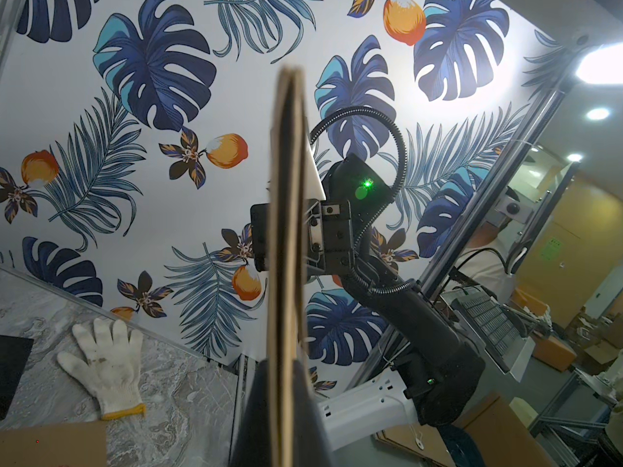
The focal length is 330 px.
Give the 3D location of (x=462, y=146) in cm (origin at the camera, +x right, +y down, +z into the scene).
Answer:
(32.2, -18.0, 72.7)

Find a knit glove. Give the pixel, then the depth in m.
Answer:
[110, 363], 0.625 m

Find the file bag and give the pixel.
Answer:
(286, 272)

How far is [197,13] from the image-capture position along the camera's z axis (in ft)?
1.933

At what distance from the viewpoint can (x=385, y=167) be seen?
0.722m

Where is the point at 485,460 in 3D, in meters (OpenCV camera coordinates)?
(0.609, 0.741, 1.331)

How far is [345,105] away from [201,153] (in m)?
0.320

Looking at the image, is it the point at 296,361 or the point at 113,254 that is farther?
the point at 113,254

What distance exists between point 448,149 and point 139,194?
68.1cm

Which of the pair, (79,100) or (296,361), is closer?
(296,361)

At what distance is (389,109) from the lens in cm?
68.6

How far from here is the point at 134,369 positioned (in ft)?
2.113

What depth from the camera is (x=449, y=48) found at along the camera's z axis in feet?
2.157

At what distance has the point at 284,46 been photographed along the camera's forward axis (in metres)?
0.625

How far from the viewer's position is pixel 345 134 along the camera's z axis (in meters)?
0.690

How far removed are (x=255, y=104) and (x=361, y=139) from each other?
0.764ft

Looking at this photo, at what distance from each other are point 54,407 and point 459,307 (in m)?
0.763

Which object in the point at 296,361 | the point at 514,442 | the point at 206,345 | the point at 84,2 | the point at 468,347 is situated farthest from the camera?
the point at 514,442

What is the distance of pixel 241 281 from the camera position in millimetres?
785
